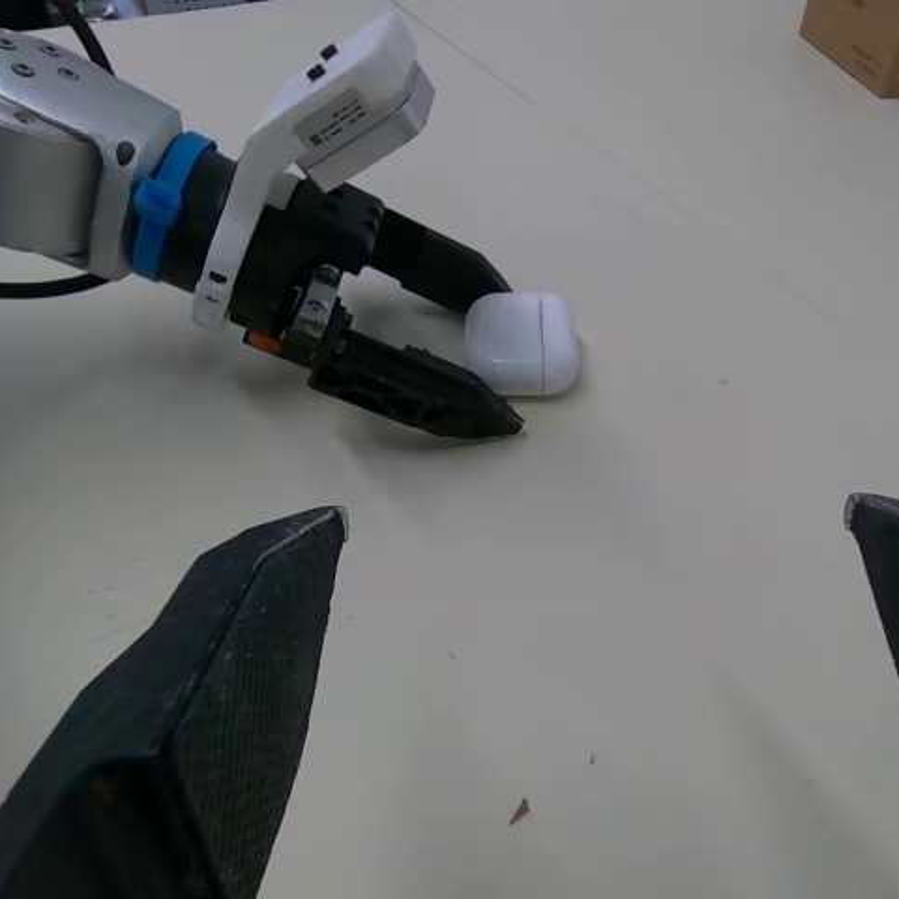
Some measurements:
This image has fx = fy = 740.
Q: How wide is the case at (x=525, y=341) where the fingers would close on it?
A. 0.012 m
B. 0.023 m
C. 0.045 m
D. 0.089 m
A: C
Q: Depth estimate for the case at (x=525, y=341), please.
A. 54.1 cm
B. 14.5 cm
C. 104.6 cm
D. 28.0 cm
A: D
